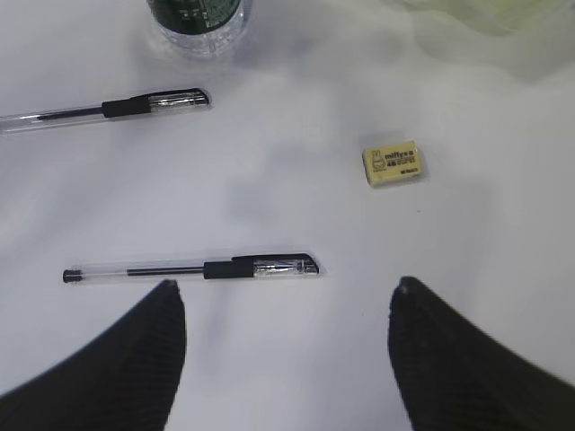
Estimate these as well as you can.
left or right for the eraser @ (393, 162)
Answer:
right
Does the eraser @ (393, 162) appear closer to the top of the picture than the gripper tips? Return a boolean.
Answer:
true
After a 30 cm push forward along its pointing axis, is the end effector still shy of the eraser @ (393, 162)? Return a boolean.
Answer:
false
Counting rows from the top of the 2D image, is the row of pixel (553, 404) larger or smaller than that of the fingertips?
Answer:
larger
